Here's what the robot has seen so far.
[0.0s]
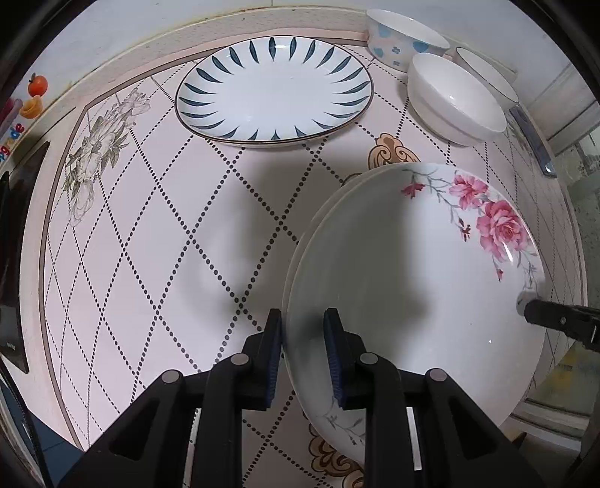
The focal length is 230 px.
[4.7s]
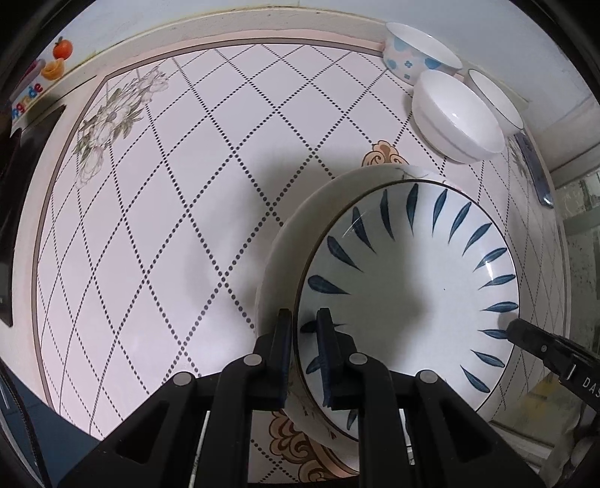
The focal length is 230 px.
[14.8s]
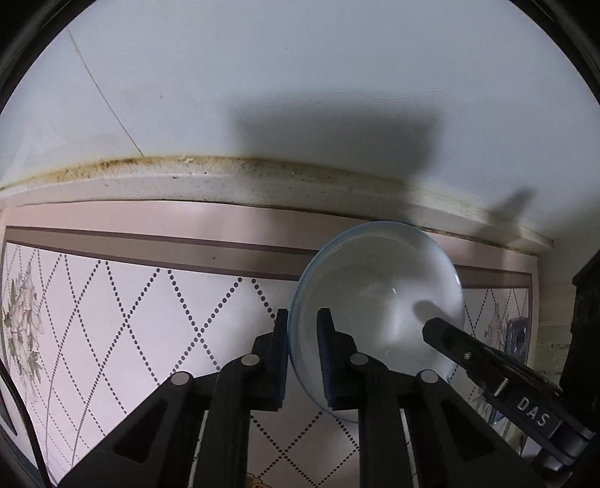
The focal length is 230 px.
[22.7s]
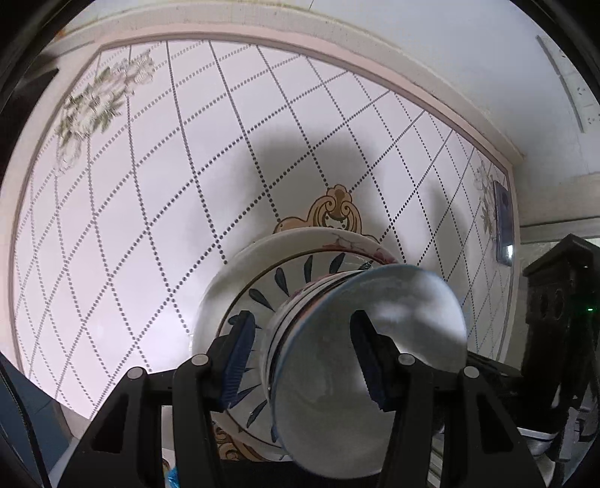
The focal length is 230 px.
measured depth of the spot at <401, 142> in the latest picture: 235 mm
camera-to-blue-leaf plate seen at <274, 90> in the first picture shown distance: 176 mm
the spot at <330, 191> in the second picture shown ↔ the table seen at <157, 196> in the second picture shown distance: 138 mm
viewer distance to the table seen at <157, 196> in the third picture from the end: 157 mm
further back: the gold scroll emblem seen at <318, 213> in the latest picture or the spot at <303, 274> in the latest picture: the gold scroll emblem seen at <318, 213> in the latest picture
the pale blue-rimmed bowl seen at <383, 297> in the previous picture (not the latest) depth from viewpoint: 161 mm
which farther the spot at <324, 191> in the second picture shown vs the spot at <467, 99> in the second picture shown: the spot at <467, 99> in the second picture shown
